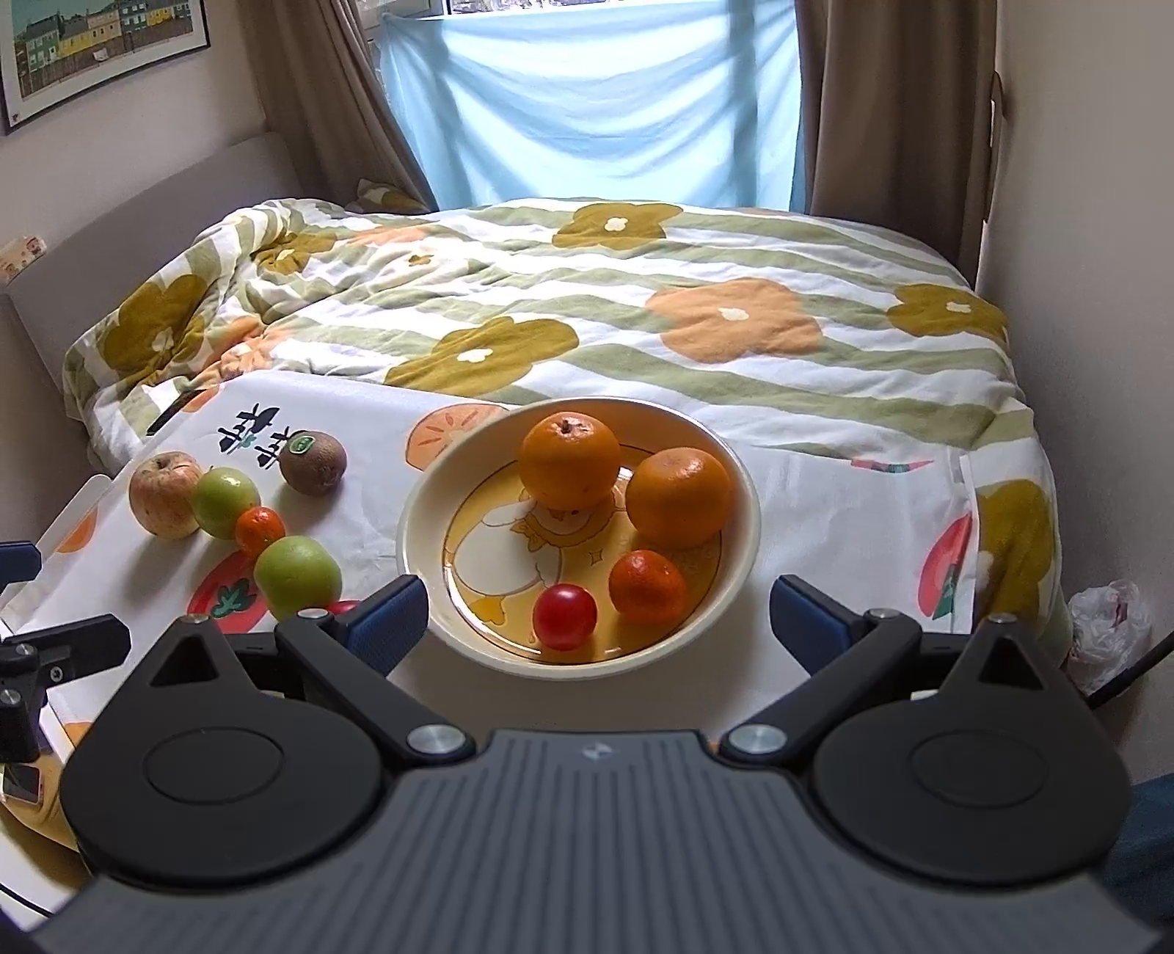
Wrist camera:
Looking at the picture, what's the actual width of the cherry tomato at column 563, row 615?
about 1.2 in
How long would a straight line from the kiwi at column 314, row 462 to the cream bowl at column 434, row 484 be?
about 4.1 in
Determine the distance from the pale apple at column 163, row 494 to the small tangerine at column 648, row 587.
about 13.9 in
